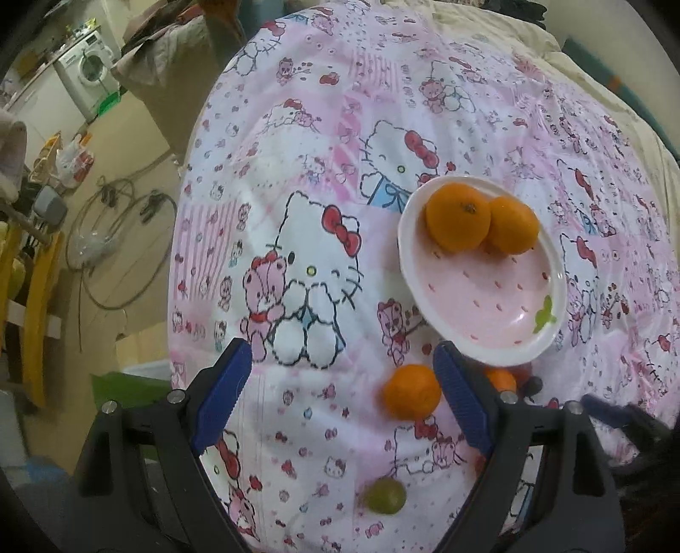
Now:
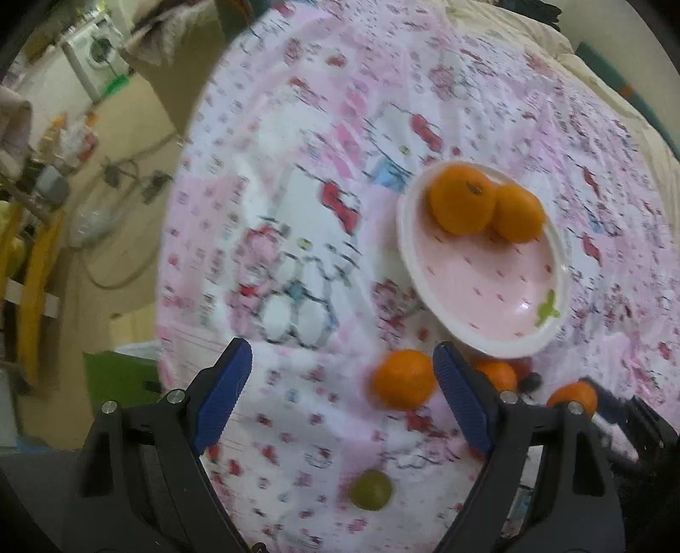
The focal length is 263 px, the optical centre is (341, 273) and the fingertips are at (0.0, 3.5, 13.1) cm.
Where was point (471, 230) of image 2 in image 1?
[468, 246]
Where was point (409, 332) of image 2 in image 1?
[413, 347]
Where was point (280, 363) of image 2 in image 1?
[294, 383]
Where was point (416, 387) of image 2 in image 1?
[422, 399]
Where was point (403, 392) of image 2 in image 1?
[411, 404]
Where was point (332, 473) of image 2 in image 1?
[348, 482]
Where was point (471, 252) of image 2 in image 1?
[468, 267]
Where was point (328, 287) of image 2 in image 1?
[334, 310]
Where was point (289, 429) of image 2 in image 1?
[306, 444]
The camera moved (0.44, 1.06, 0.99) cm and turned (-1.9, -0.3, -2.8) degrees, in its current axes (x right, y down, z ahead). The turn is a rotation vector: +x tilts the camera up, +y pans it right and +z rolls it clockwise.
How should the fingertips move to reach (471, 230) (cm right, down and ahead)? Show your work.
In image 1: (468, 246)
Lens distortion: too large to triangulate
Depth by eye ≈ 20.4 cm
Right of the camera ≈ 11.2 cm
Down from the camera ≈ -3.7 cm
From the fingertips = (right, down, depth) - fingertips = (11.2, -3.7, 20.4) - (0.0, 3.5, 13.1) = (11.2, -7.2, 7.3) cm
If I closed now, would that point be between the fingertips? no
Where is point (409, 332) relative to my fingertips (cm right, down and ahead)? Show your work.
In image 1: (413, 347)
Lens distortion: small
With the camera's turn undone = (413, 347) rotated by (1.9, 0.3, 2.8) degrees = (410, 341)
Shift in y = 341 - 332 = 9 px, too small to triangulate
Depth by eye ≈ 19.3 cm
Right of the camera ≈ 5.2 cm
Down from the camera ≈ 4.5 cm
From the fingertips = (right, down, depth) - fingertips = (5.2, 4.5, 19.3) - (0.0, 3.5, 13.1) = (5.2, 1.0, 6.2) cm
If I closed now, would that point be between the fingertips? no
